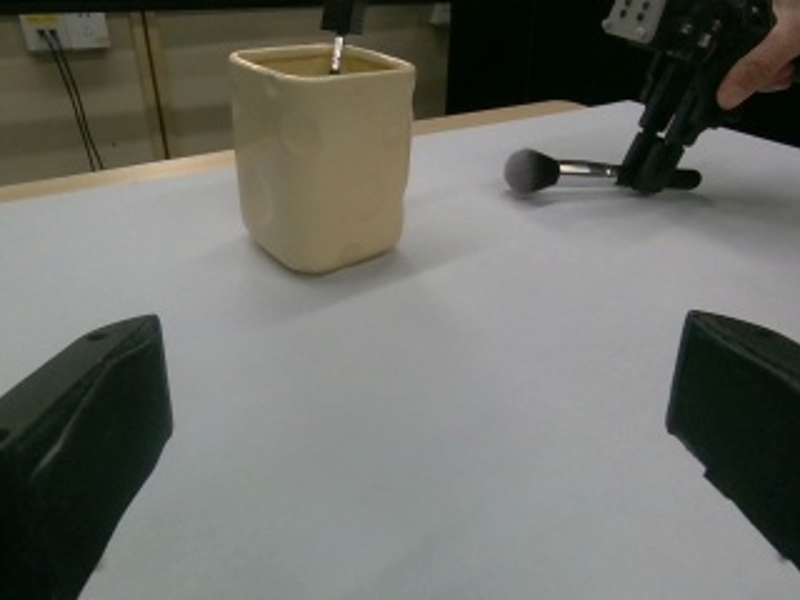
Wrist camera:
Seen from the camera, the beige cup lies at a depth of ten inches.
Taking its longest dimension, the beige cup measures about five inches.
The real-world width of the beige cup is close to four inches.
